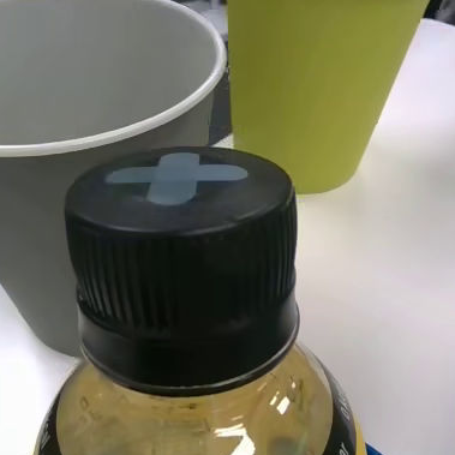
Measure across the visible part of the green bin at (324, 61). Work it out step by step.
Real span ~ 18.2 cm
Edges: (227, 1), (395, 79)
Span in the image = sqrt((395 - 227)**2 + (79 - 1)**2) = 185 px
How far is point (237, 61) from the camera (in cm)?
47.9
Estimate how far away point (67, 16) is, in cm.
35.7
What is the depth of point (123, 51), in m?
0.370
